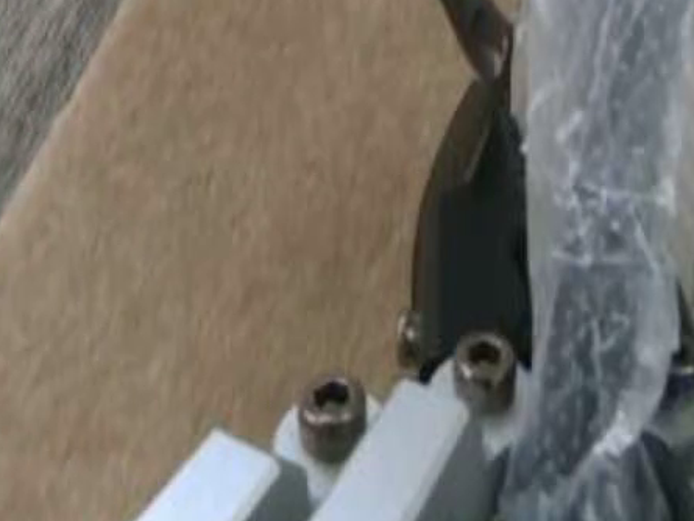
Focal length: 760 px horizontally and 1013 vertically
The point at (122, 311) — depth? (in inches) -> around 14.2 in
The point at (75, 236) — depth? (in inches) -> around 14.7 in
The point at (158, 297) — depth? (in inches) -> around 14.2 in
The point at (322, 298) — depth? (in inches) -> around 13.8 in
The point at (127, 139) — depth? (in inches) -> around 15.0 in
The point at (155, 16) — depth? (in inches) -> around 15.5 in
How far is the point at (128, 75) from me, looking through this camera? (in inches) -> around 15.3 in
